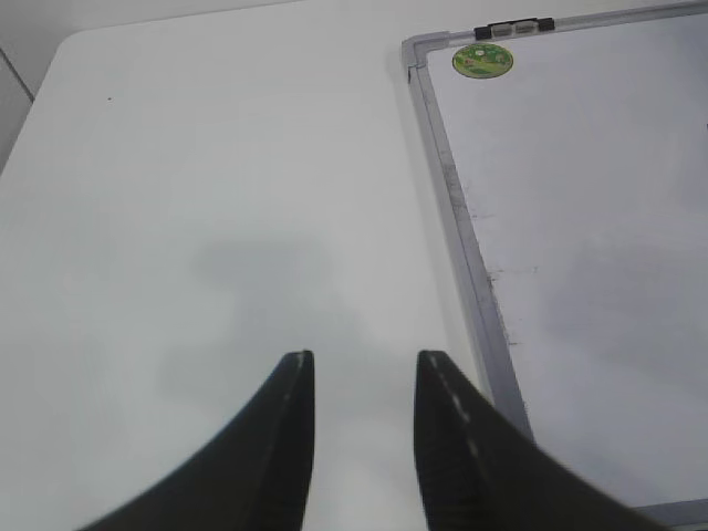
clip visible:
Yes.
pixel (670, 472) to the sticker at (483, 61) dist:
39.2 cm.
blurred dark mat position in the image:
No blurred dark mat visible.
